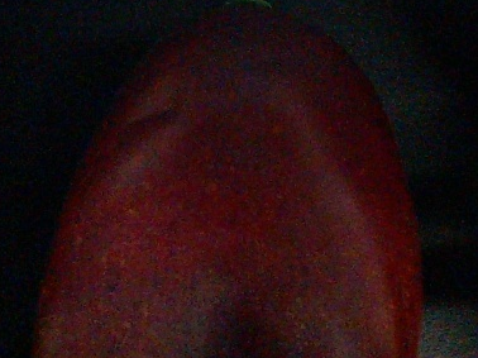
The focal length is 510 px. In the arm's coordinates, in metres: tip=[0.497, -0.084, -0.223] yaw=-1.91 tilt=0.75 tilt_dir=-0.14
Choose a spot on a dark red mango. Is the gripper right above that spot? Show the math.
Dark red mango: at (226, 237)
Spot straight below the gripper: (303, 254)
Error right in the image ≈ -0.005 m
Error up in the image ≈ 0.001 m
Image right, in the arm's axes = (cos(yaw), sin(yaw)) = (cos(-1.91), sin(-1.91)) = (-0.333, -0.943)
Image up, in the arm's axes = (-sin(yaw), cos(yaw)) = (0.943, -0.333)
Move = error right * image right + error up * image up = -0.005 * (-0.333, -0.943) + 0.001 * (0.943, -0.333) = (0.003, 0.004) m
New position = tip + move = (0.497, -0.084) + (0.003, 0.004) = (0.500, -0.080) m
Distance to move = sqrt(0.003^2 + 0.004^2) = 0.005 m
Lined up (within 0.02 m)? 0.005 < 0.02, so yes
